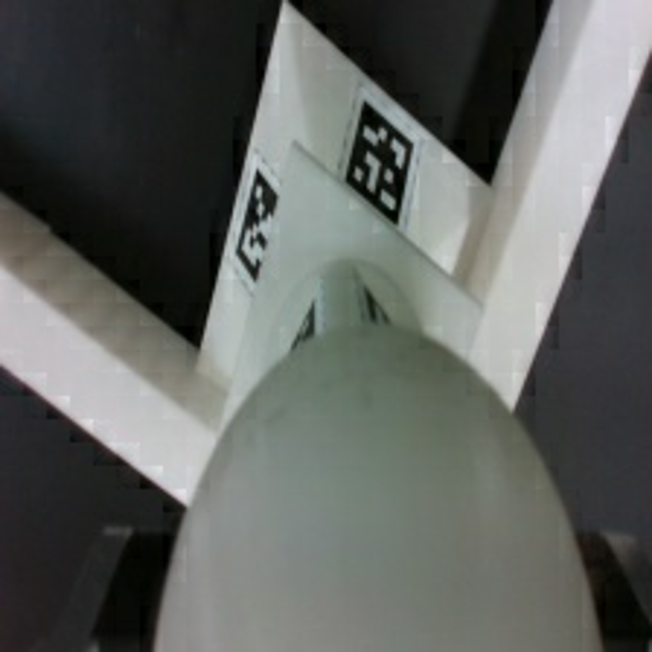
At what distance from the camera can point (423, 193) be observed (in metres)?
0.164

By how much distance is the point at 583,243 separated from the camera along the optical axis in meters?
0.182

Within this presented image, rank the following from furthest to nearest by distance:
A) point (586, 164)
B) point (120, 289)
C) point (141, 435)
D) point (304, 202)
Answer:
point (120, 289) → point (141, 435) → point (586, 164) → point (304, 202)

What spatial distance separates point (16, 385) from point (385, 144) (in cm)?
16.7

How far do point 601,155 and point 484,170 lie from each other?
0.041 metres

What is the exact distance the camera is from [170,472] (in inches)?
6.72

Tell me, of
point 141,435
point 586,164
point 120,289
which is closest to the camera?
point 586,164

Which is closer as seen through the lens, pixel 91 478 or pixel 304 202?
pixel 304 202

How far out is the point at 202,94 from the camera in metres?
0.175

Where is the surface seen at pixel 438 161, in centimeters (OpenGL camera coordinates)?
(3.9, 3.3, -16.7)

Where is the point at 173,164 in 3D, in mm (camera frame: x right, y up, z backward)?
(-62, 35, -181)

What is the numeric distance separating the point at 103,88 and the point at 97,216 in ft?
0.094

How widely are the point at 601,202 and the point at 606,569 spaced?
113 millimetres

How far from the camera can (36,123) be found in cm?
17.8

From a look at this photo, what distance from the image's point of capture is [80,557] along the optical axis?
214 mm

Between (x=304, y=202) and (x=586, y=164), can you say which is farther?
(x=586, y=164)

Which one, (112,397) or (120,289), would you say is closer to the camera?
(112,397)

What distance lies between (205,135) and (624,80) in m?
0.144

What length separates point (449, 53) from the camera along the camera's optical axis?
0.562ft

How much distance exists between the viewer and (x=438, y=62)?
0.564 feet

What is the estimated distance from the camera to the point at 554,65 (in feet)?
0.506

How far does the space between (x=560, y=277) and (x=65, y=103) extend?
18.4 centimetres

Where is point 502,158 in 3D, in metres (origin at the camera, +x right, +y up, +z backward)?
(0.065, 0.035, -0.175)
